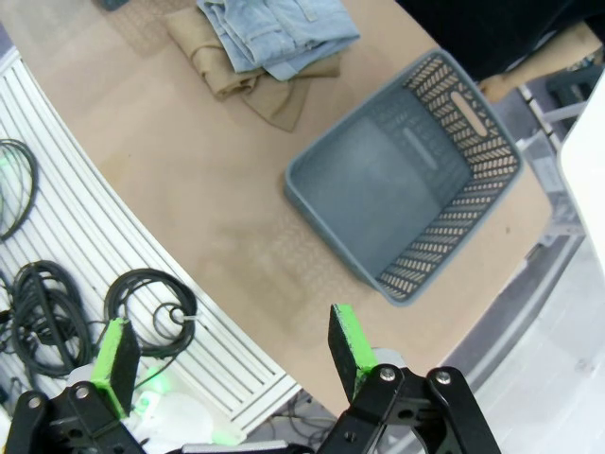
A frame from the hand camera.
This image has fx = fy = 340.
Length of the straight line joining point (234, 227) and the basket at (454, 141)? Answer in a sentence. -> As the crow flies, point (234, 227) to the basket at (454, 141) is 40.1 cm.
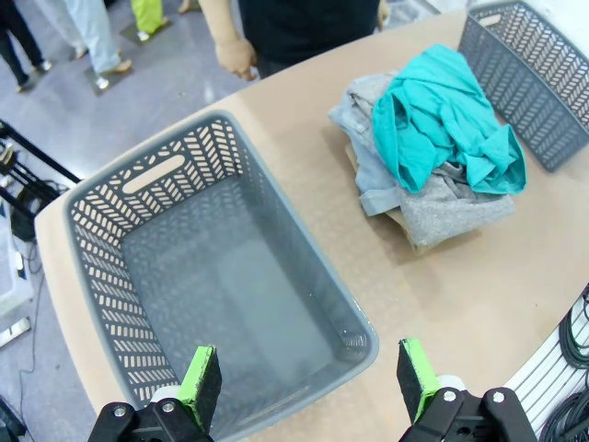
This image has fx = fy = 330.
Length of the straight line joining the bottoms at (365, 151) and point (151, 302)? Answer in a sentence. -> As the crow flies, the bottoms at (365, 151) to point (151, 302) is 33.6 cm.
